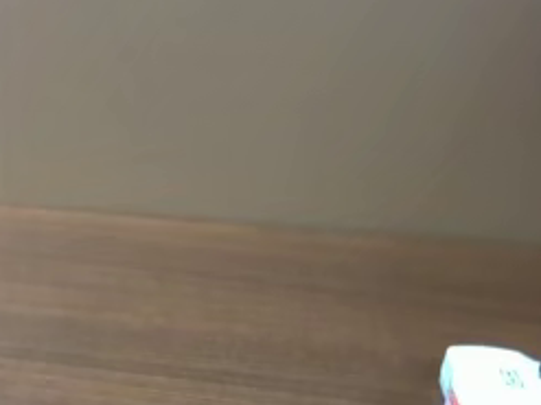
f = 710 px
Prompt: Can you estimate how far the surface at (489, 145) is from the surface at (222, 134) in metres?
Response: About 0.221 m

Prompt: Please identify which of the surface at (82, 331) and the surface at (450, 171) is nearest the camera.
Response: The surface at (82, 331)

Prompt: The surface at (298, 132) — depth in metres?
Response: About 0.609 m

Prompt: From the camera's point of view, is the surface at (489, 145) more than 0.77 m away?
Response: No

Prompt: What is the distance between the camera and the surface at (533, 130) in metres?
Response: About 0.611 m

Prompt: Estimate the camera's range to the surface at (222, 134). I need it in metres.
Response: About 0.609 m

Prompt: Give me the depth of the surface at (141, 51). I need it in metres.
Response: About 0.582 m

